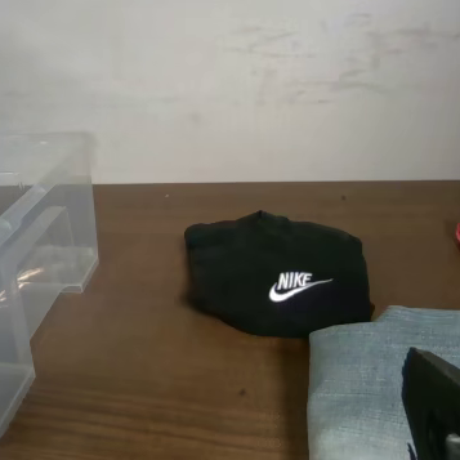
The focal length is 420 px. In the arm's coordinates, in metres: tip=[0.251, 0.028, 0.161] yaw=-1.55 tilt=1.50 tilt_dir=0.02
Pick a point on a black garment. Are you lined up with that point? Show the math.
Black garment: at (275, 267)
Spot straight below the gripper: below the image
Gap right in the image ≈ 0.081 m
Gap up in the image ≈ 0.239 m
Image right, in the arm's axes = (cos(yaw), sin(yaw)) = (cos(-1.55), sin(-1.55)) = (0.021, -1.000)
Image up, in the arm's axes = (-sin(yaw), cos(yaw)) = (1.000, 0.021)
Move = gap right × image right + gap up × image up = 0.081 × (0.021, -1.000) + 0.239 × (1.000, 0.021) = (0.241, -0.076) m
Target = tip + move = (0.251, 0.028) + (0.241, -0.076) = (0.492, -0.048) m
Length of the move = √(0.241² + (-0.076)²) = 0.253 m
Lined up (within 0.02 m)? 0.253 ≥ 0.02, so no
